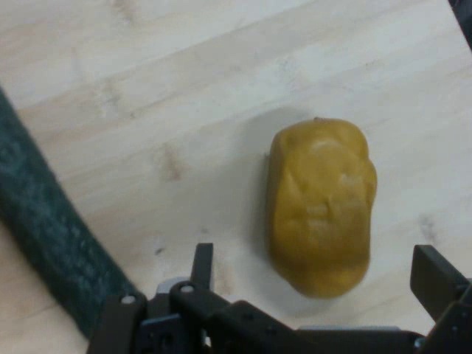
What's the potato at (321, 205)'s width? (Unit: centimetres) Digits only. 5
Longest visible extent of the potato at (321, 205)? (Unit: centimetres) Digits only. 9
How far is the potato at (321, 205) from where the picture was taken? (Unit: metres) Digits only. 0.22
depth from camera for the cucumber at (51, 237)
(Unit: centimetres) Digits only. 23
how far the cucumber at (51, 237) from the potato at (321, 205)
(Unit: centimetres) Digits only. 14
